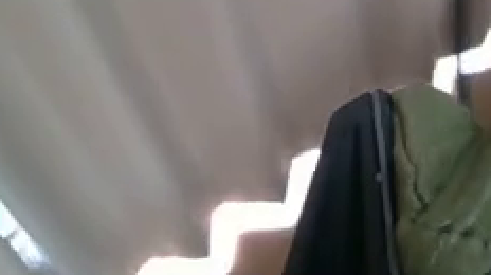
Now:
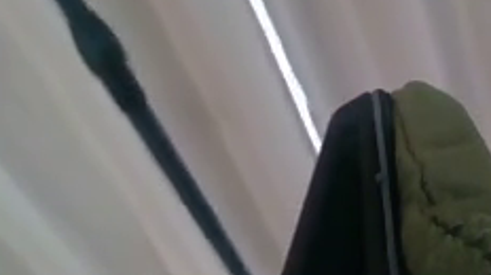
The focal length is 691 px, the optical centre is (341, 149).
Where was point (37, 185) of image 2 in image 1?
out of view
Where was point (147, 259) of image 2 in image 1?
out of view
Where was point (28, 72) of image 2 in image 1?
out of view
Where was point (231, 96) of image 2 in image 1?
out of view
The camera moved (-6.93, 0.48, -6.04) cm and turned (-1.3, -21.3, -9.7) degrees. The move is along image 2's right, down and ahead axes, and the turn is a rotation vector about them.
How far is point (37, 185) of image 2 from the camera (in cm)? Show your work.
Match in image 1: out of view, so can't triangulate
Depth: about 95.9 cm
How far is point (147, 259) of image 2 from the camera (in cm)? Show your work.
Match in image 1: out of view, so can't triangulate
Depth: about 110.7 cm
